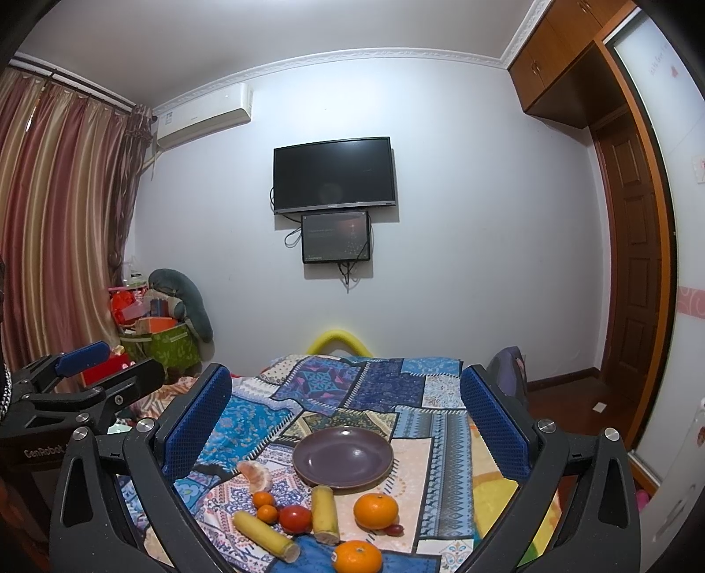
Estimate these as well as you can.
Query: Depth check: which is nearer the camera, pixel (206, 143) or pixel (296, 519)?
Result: pixel (296, 519)
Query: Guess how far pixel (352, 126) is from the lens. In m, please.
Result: 1.52m
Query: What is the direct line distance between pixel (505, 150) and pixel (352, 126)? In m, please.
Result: 1.04m
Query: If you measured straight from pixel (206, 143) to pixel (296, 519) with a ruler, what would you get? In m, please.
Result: 2.20m
